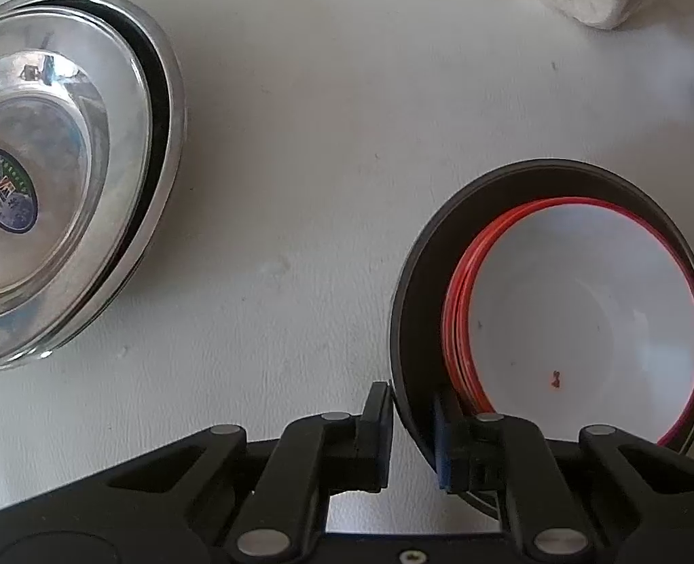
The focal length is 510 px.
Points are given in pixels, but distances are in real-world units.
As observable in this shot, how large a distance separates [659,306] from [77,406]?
0.229m

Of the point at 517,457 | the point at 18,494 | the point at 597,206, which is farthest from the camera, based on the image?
the point at 18,494

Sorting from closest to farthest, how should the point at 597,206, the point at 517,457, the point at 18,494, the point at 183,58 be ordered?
the point at 517,457 → the point at 597,206 → the point at 18,494 → the point at 183,58

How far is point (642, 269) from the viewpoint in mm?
157

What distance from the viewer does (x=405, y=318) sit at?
148 millimetres

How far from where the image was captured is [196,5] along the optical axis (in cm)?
22.4

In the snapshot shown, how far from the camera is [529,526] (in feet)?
0.201

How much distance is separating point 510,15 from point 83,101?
8.68 inches

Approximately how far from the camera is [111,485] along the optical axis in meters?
0.078

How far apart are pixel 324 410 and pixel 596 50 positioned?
0.239 metres

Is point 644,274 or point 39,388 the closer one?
point 644,274

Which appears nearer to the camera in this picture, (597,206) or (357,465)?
(357,465)

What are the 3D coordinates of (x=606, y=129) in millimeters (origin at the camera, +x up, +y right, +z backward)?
(80, 134, -232)

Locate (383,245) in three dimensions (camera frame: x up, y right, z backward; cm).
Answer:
(1.5, 1.5, -21.1)

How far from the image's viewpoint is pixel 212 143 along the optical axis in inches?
8.36

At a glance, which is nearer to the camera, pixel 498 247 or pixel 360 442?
pixel 360 442

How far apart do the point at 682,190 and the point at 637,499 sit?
23.4 centimetres

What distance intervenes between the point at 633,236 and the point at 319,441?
0.420ft

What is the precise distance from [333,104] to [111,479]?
185mm

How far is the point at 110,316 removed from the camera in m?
0.196

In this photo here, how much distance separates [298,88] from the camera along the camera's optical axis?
220 millimetres

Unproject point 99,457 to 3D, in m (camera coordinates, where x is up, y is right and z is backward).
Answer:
(-0.072, -0.105, -0.185)

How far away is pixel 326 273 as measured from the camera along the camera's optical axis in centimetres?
20.7
